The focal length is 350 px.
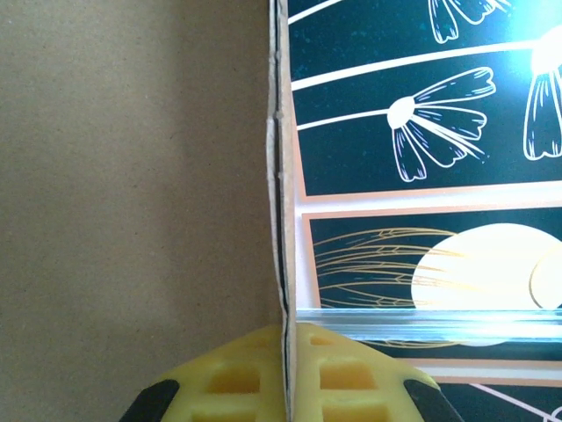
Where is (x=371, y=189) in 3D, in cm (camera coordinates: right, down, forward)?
(13.4, -3.7, 50.8)

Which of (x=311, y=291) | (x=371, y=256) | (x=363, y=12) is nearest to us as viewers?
(x=363, y=12)

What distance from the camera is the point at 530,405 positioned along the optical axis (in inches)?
20.36

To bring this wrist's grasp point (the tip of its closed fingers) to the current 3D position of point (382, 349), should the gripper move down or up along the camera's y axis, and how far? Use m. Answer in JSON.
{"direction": "down", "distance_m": 0.208}

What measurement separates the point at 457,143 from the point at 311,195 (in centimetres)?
21.0

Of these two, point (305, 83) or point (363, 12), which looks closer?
point (363, 12)

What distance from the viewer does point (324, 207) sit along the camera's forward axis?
21.07 inches

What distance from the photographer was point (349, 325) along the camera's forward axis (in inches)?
25.40

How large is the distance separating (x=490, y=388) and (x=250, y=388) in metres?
0.625

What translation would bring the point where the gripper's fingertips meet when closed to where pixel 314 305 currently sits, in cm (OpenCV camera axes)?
(6.3, 13.9, 57.1)

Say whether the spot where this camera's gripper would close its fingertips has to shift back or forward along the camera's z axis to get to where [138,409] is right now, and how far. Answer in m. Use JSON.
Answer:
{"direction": "back", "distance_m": 0.037}

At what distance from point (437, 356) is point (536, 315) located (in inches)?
7.40

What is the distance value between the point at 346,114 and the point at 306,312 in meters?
0.387

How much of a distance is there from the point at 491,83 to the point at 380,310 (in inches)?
16.37

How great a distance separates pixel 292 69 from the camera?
1.399ft

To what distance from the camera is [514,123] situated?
42.9cm

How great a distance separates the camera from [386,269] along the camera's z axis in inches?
23.29

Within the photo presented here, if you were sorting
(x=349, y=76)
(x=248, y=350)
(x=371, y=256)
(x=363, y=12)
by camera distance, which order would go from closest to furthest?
(x=248, y=350), (x=363, y=12), (x=349, y=76), (x=371, y=256)

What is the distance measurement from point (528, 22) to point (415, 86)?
124 millimetres

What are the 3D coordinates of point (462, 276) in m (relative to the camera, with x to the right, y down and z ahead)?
(0.305, 0.104, 0.579)

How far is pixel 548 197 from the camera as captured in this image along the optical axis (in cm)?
47.7

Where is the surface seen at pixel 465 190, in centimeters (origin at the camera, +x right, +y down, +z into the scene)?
(26.2, -3.4, 48.8)

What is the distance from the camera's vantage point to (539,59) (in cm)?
38.7

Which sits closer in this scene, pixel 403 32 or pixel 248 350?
pixel 248 350

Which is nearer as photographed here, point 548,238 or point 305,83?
point 305,83

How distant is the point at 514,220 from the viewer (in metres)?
0.505

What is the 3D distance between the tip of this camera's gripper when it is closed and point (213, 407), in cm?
3.7
